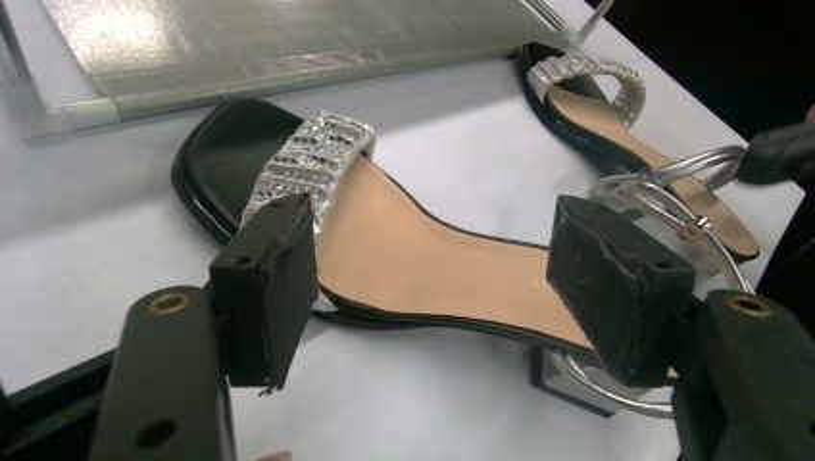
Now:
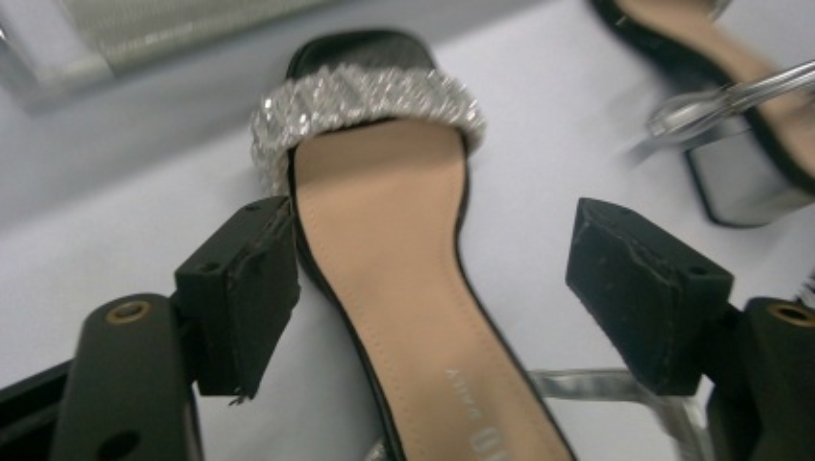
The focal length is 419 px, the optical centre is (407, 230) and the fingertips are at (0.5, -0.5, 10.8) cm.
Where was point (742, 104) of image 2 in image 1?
[659, 183]
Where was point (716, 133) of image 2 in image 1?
[641, 212]
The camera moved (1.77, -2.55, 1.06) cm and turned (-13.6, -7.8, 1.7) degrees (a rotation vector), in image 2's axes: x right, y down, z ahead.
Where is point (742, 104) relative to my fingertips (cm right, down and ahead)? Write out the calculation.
In image 1: (659, 183)
Lens distortion: small
Without the rotation = (659, 183) rotated by (13.6, 7.8, -1.7) degrees = (761, 57)
Parallax in y = 57 - 104 = -47 px
Pixels from centre = 57 - 230 = -173 px
Depth = (focal length × move down - pixels from centre × move ahead) / parallax = (419 × (-2.55) - (-173) × 1.06) / (-47) = (-1068.45 - (-183.38)) / (-47) = -885.07 / (-47) = 18.8 cm
Right of the camera ≈ 15.2 cm
Down from the camera ≈ -5.8 cm
From the fingertips = (right, down, depth) - fingertips = (15.2, -5.8, 18.8) - (0.5, -0.5, 10.8) = (14.7, -5.3, 8.0) cm
Would the fingertips close on that exact spot? no
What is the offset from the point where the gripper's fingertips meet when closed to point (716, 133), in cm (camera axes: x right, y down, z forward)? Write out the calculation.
In image 1: (641, 212)
Lens distortion: small
Without the rotation = (641, 212) rotated by (13.6, 7.8, -1.7) degrees = (733, 93)
Parallax in y = 93 - 133 = -40 px
Pixels from centre = 93 - 230 = -137 px
Depth = (focal length × move down - pixels from centre × move ahead) / parallax = (419 × (-2.55) - (-137) × 1.06) / (-40) = (-1068.45 - (-145.22)) / (-40) = -923.23 / (-40) = 23.1 cm
Right of the camera ≈ 17.2 cm
Down from the camera ≈ -5.4 cm
From the fingertips = (right, down, depth) - fingertips = (17.2, -5.4, 23.1) - (0.5, -0.5, 10.8) = (16.7, -4.9, 12.3) cm
Would the fingertips close on that exact spot? no
